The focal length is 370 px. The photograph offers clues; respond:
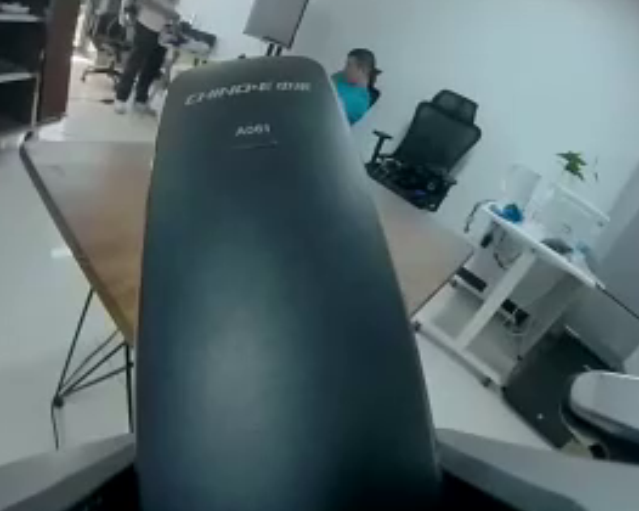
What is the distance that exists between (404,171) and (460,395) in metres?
1.288

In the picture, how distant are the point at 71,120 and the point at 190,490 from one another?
2813 mm

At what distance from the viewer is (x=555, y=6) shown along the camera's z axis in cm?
189.1

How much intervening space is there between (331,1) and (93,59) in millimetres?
2723

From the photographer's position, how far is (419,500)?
7.7 centimetres

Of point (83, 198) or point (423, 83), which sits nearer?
point (83, 198)

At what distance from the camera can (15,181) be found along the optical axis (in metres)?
1.329

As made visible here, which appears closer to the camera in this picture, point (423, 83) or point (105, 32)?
point (423, 83)

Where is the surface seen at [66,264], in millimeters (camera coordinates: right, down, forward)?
(-908, 42, 1138)

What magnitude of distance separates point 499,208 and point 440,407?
889 mm

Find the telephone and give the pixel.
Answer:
[275, 310]

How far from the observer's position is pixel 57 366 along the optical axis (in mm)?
842

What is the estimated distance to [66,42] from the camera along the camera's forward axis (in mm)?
1413

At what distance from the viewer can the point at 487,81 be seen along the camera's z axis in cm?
222.8

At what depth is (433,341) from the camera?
1810mm

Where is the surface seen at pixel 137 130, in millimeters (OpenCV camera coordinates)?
(-1347, -937, 2422)

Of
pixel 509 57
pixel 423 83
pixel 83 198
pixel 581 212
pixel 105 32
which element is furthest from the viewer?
pixel 105 32

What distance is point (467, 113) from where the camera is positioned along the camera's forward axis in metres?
2.238
